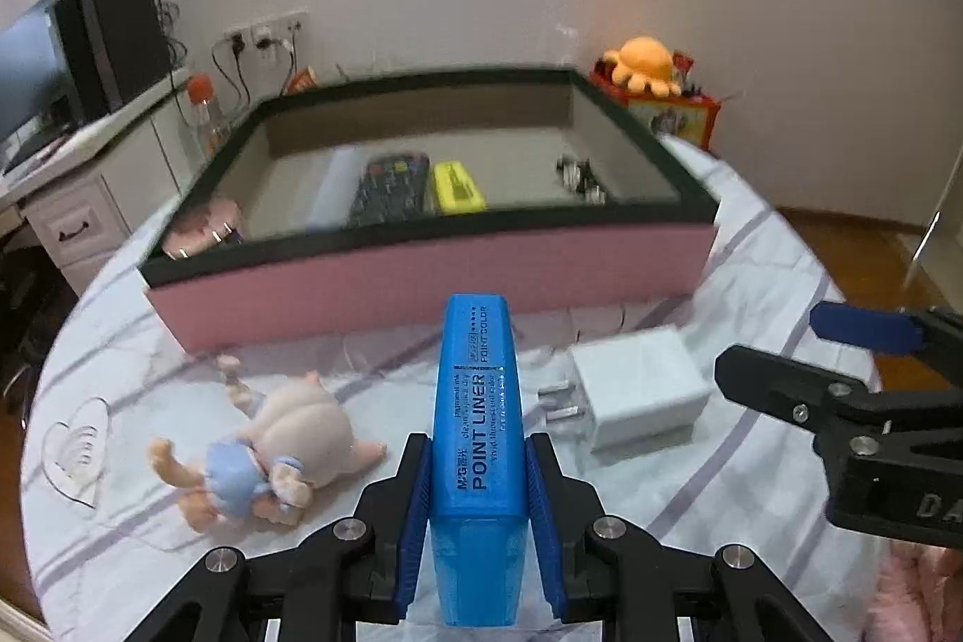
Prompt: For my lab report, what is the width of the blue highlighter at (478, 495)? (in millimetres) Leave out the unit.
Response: 23

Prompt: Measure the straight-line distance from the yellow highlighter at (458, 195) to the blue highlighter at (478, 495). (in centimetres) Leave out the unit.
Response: 18.8

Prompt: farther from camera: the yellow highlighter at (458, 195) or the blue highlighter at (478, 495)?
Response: yellow highlighter

